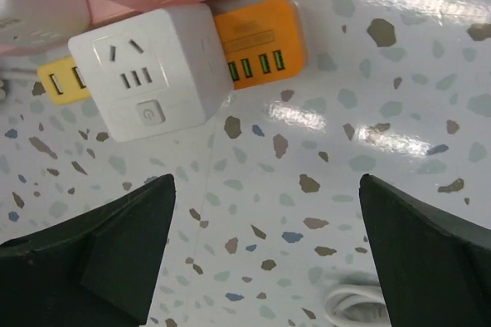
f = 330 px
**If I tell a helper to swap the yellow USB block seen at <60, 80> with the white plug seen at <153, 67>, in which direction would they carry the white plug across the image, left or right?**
left

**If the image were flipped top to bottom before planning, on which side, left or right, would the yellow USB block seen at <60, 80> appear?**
left

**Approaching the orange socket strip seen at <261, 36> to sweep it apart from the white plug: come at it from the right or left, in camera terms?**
left

